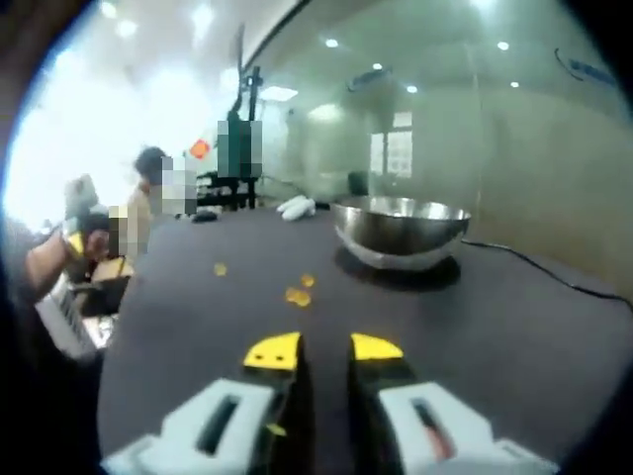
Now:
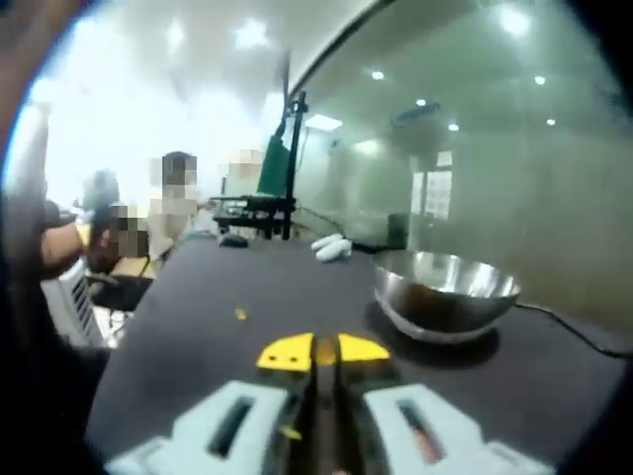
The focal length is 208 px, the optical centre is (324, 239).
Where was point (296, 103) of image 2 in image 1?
[250, 78]
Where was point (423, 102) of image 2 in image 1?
[379, 66]
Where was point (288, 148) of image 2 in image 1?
[246, 122]
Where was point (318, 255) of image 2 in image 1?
[285, 216]
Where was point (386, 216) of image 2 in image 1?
[346, 176]
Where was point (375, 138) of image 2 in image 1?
[331, 103]
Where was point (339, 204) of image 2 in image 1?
[300, 169]
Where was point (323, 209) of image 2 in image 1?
[285, 175]
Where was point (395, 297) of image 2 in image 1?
[355, 229]
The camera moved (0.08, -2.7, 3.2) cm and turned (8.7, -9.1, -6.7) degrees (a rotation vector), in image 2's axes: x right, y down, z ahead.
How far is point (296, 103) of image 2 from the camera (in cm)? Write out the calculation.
Same point in image 1: (250, 78)
Lens distortion: too large to triangulate
Estimated depth ~ 89.4 cm
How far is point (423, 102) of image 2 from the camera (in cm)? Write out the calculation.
Same point in image 1: (379, 66)
Lens distortion: too large to triangulate
Estimated depth ~ 56.6 cm
